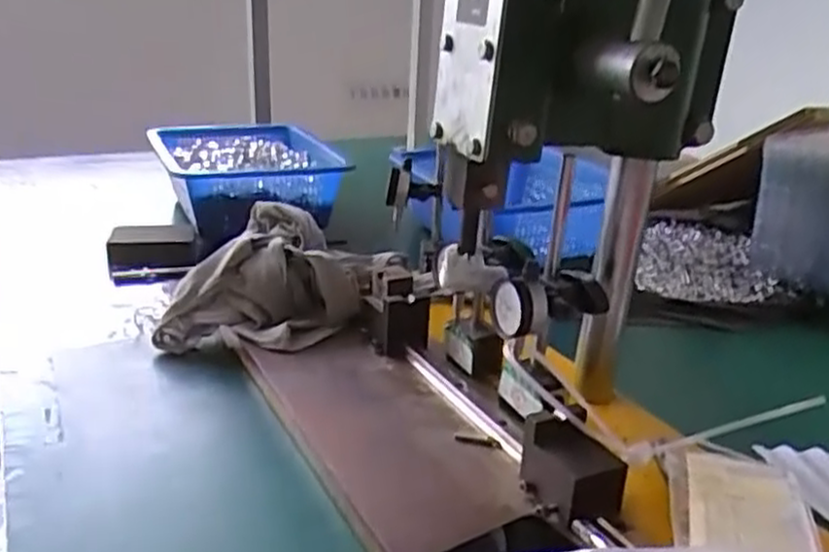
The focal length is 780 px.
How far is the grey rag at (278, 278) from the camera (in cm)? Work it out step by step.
Endpoints: (186, 274), (409, 274)
Actual size: about 20.9 cm
Size in pixels = 409 - 186 = 223 px
Depth = focal length * actual size / size in pixels = 780 * 20.9 / 223 = 73.1 cm
